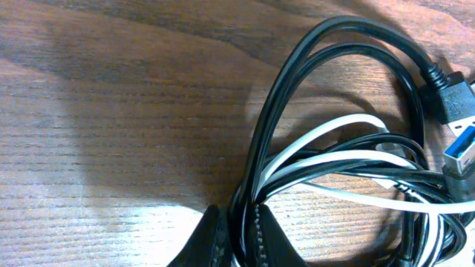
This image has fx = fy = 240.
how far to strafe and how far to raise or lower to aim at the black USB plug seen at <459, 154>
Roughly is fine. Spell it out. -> right: eighty-seven millimetres and up: twenty-four millimetres
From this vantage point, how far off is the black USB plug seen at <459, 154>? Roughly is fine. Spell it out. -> ninety-three millimetres
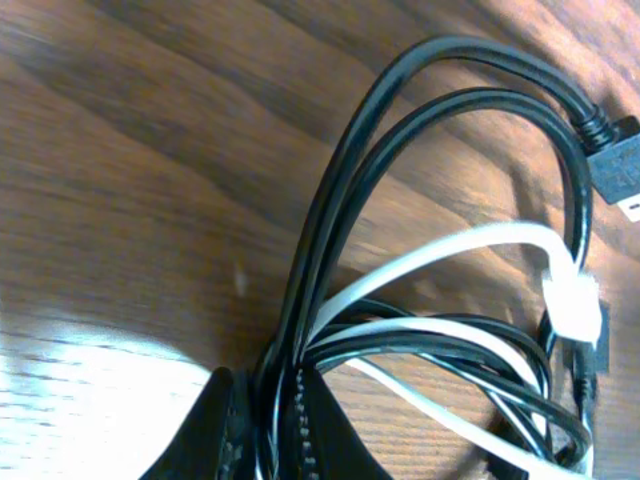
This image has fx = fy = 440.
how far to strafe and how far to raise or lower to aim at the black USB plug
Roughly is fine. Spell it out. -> right: ninety-four millimetres and up: thirty-nine millimetres
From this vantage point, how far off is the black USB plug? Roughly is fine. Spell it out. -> one hundred ten millimetres
